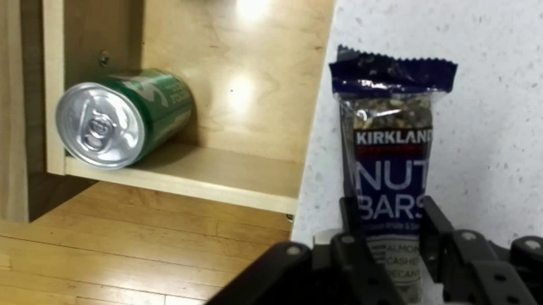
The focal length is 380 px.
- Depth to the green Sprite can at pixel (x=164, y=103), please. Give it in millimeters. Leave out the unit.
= 267
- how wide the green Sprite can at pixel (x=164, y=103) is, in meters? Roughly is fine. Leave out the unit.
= 0.06
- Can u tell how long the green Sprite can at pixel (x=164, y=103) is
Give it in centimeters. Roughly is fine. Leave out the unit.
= 11
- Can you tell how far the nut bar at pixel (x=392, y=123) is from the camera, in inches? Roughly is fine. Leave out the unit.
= 5
